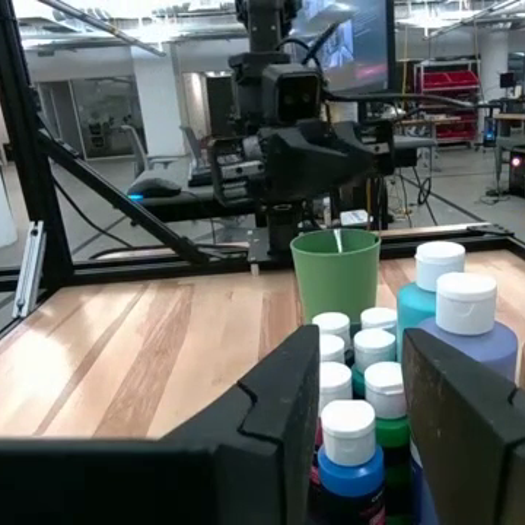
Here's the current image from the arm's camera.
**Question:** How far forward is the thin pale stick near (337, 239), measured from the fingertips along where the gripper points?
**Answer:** ~36.5 cm

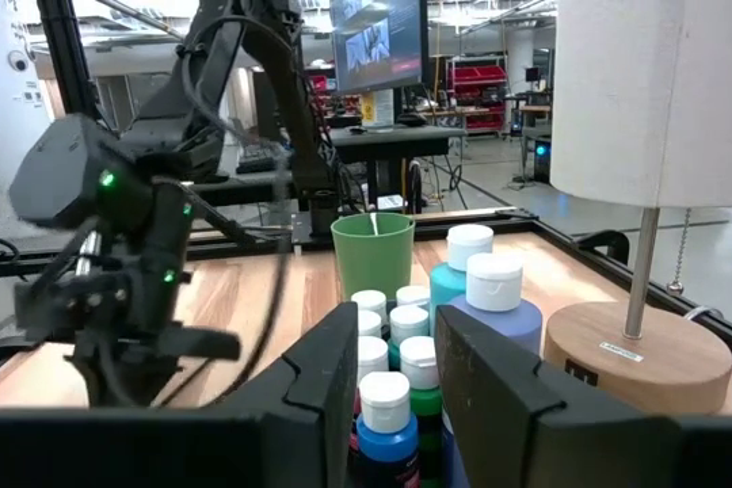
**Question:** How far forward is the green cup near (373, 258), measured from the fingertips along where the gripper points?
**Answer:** ~30.1 cm

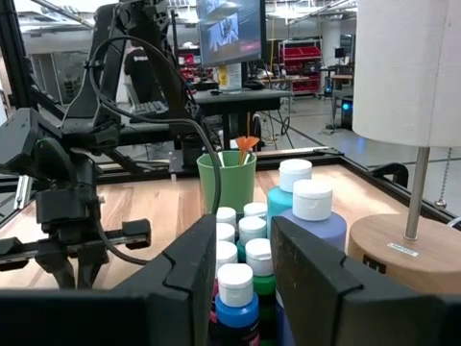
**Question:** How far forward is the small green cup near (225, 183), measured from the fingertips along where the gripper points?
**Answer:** ~30.2 cm

